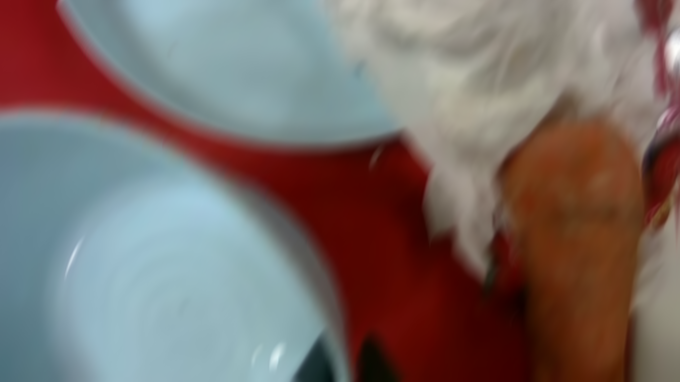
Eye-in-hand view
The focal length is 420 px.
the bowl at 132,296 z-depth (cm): 10.9
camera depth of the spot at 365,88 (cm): 15.4
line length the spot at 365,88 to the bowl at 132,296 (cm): 10.1
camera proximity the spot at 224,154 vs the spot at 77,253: spot at 77,253
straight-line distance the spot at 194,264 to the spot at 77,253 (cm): 3.3
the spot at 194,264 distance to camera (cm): 10.6
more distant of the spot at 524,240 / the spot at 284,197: spot at 284,197
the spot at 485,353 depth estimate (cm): 14.5
